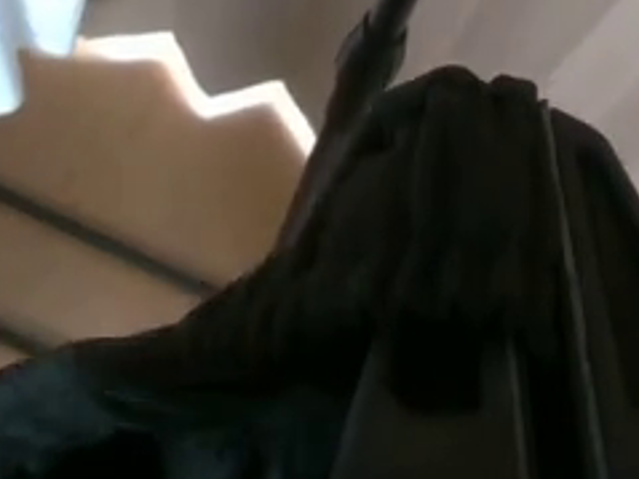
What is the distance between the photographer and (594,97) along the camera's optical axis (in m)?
1.00

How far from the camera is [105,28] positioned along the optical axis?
1.30 m

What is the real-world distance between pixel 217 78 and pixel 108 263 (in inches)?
11.80

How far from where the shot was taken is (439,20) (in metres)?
1.03

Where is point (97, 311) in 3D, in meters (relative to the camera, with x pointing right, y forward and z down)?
(-0.284, 1.205, 0.093)

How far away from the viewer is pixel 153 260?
4.080 feet

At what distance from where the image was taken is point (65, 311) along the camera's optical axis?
119.8cm

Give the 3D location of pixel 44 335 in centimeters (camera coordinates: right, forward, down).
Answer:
(-34.3, 118.1, 12.0)

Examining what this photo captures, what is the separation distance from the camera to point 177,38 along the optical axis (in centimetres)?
128.2

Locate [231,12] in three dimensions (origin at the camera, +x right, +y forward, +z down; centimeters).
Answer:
(-10.9, 112.0, -28.9)

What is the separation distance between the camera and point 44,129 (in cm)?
127.2

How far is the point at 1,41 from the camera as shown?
831 millimetres

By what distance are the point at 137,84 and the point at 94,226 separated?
0.23m

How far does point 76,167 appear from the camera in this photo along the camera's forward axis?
49.79 inches

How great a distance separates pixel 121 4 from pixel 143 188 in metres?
0.26
